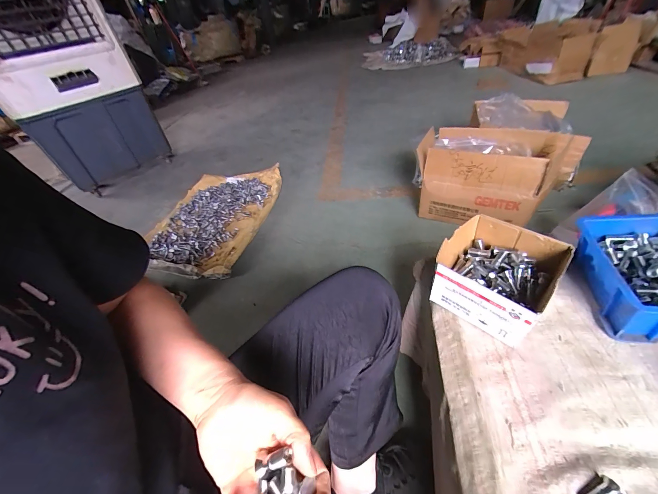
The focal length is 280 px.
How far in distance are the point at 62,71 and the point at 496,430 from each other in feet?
7.00

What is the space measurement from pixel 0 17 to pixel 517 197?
2214 millimetres

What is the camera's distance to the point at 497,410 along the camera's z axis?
0.32 meters

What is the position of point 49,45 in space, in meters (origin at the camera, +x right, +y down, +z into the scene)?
(-1.349, -0.971, 1.350)

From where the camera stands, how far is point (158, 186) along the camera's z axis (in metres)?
1.88

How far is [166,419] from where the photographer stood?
0.895 feet

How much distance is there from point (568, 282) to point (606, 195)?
49.6 centimetres

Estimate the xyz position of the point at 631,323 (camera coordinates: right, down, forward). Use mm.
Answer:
(375, 94, 346)

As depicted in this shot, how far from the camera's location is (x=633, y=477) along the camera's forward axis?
10.70 inches

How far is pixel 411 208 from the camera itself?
3.788 feet

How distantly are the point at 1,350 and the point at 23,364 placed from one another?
0.01 meters

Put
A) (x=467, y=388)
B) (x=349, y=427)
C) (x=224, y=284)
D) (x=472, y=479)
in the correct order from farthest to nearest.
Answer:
(x=224, y=284), (x=349, y=427), (x=467, y=388), (x=472, y=479)

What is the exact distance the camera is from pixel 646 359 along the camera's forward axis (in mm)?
343

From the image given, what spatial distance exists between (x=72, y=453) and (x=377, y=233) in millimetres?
993

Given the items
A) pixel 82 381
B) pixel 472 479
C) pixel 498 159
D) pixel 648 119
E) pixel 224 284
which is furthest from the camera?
pixel 648 119

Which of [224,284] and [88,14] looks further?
[88,14]

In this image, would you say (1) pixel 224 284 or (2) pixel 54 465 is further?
(1) pixel 224 284

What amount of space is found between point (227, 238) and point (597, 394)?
3.713 ft

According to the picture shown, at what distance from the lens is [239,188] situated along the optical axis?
147.8cm

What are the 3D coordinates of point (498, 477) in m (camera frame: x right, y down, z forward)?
(0.169, 0.230, 0.279)

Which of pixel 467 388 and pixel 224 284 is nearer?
pixel 467 388

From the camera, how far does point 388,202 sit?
4.025 ft

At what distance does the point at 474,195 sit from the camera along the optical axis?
0.94 m
